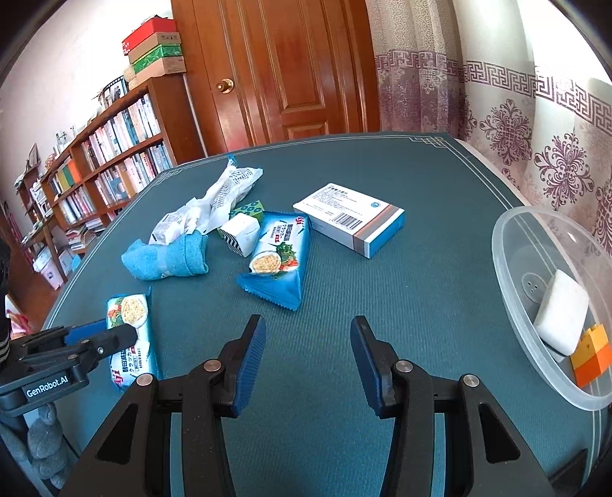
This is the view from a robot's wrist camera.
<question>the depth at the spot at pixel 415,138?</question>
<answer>Estimated at 41.6cm.</answer>
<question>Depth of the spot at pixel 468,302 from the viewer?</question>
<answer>Close to 15.4cm.</answer>
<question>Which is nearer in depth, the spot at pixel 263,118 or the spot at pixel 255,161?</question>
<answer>I'd say the spot at pixel 255,161.</answer>
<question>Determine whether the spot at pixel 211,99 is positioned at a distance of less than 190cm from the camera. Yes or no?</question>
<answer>Yes.</answer>
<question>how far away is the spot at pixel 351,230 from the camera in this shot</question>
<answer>Its depth is about 20.7cm.</answer>
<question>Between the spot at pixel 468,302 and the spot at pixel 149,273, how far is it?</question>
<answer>Around 30.8cm, point to point.</answer>
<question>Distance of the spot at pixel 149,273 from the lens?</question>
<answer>21.6cm.</answer>
